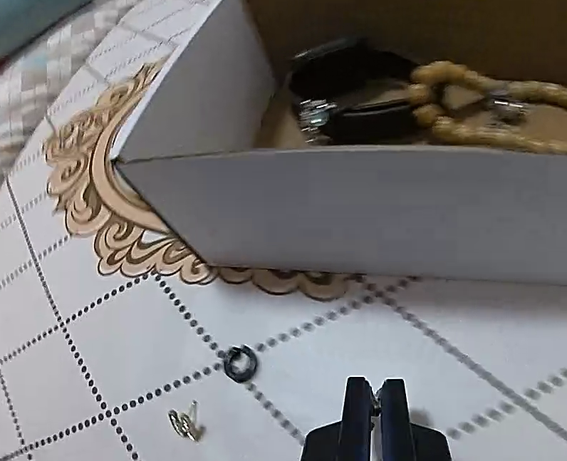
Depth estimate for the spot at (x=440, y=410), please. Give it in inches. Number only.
5.0
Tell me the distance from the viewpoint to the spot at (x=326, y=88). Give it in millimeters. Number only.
209
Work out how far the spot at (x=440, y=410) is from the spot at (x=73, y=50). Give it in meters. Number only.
0.500
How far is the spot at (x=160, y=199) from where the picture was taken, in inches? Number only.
5.8
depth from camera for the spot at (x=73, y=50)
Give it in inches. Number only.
17.0
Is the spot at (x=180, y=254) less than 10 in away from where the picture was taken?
yes
